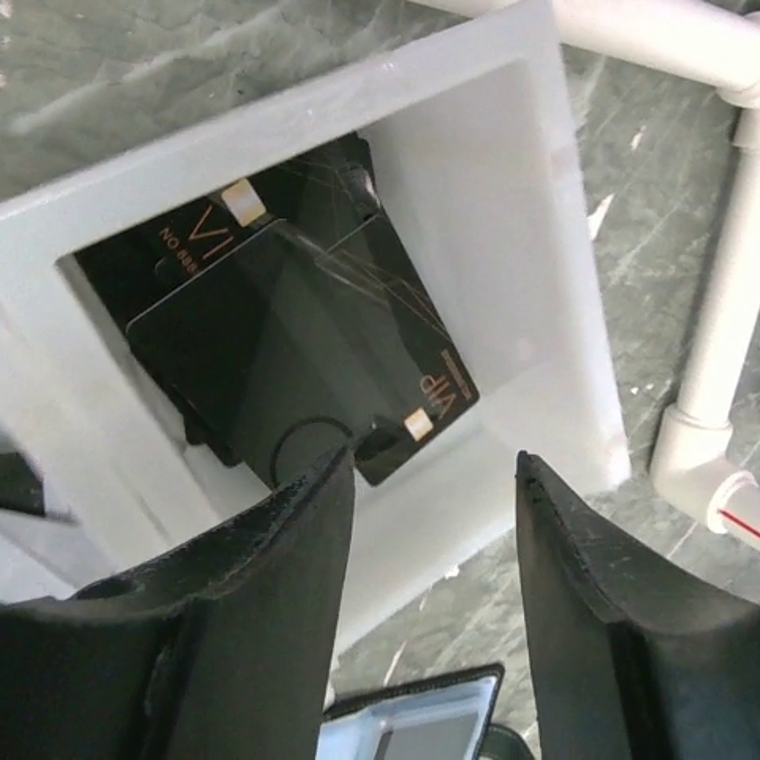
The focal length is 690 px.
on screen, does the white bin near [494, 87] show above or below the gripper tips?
Above.
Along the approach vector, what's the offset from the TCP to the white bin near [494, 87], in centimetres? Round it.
7 centimetres.
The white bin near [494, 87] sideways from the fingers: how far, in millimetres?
Right 13 millimetres.
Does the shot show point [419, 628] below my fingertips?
Yes.
